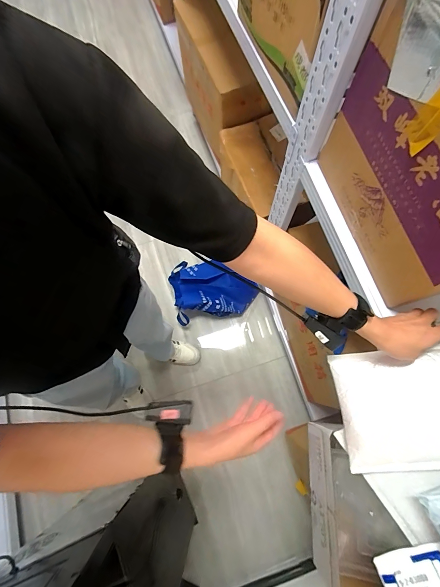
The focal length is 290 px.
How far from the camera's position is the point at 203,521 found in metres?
1.248

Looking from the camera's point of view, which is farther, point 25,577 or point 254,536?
point 254,536

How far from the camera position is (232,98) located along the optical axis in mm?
1254

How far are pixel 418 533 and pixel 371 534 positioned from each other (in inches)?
8.96

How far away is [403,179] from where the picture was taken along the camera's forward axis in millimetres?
426

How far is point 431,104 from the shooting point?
0.351m

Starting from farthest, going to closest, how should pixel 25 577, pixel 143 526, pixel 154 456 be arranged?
pixel 143 526 > pixel 25 577 > pixel 154 456

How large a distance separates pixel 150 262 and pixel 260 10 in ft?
3.643

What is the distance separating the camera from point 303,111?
0.636 m

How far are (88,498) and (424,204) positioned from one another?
1305 mm

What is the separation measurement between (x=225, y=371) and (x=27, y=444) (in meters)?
1.154

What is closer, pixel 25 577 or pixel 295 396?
pixel 25 577

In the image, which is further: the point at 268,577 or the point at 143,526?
the point at 268,577

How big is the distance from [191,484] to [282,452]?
1.513 ft

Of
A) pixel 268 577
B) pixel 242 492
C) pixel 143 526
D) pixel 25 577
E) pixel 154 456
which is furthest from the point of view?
pixel 242 492

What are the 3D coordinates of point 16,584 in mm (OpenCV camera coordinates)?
(-374, 536, 540)

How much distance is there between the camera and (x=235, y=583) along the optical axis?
1117 mm

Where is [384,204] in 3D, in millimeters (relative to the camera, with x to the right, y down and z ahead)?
(268, -145, 477)

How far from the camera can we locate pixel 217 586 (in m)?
1.144

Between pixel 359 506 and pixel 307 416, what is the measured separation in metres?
0.723

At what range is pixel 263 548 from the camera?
1210mm

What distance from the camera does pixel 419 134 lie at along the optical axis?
380 millimetres

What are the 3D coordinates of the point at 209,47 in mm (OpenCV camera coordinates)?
(-42, -1019, 1218)
